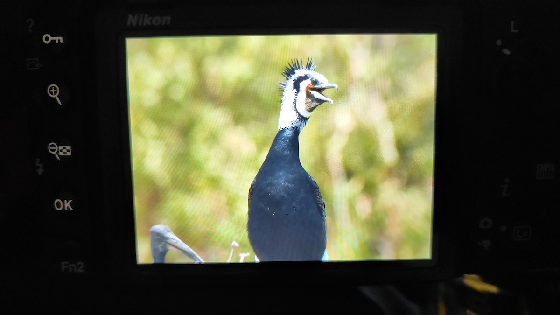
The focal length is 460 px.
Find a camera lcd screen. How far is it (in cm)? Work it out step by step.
Pixel: (241, 127)
Edge pixels: (131, 134), (433, 145)
Apparent size = sqrt((433 - 131)^2 + (145 - 134)^2) = 302 px
Physical size: about 6.4 cm
Distance = focal length * physical size / apparent size = 460 * 6.4 / 302 = 9.7 cm
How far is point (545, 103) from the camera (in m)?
0.094
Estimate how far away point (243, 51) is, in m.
0.095
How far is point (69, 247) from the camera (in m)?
0.098
